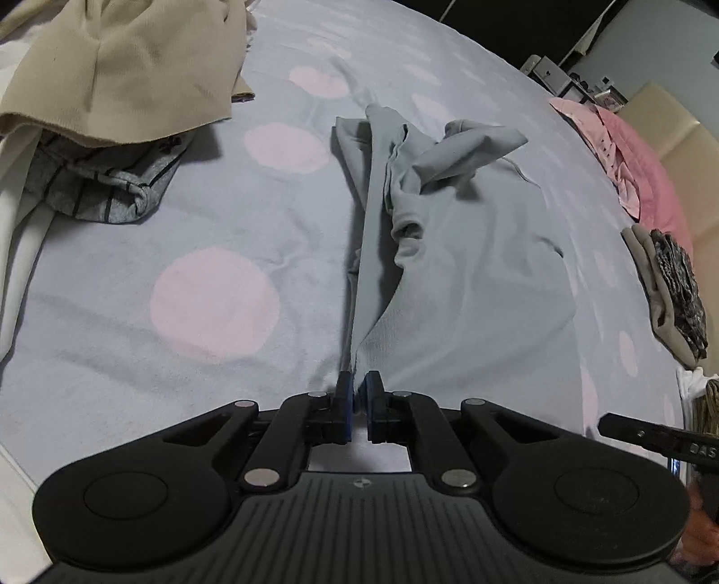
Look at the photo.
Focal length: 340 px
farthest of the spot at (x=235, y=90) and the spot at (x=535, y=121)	The spot at (x=535, y=121).
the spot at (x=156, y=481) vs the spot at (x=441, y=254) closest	The spot at (x=156, y=481).
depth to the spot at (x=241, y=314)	175 mm.
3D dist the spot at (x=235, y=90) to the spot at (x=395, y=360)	262 mm.
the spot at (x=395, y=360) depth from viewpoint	174 mm.
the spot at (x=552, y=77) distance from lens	1323 mm.
